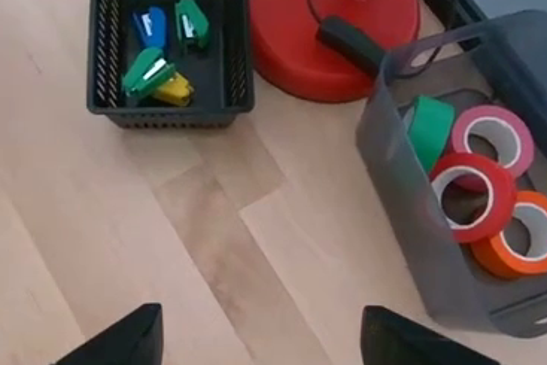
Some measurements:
Query: Gripper's trailing side when heading for the tape at (459, 164), camera view: right or left?
Result: Left
Query: If the gripper moved a little to the right in this view, would it get closer to the tape at (459, 164)?
Result: Yes
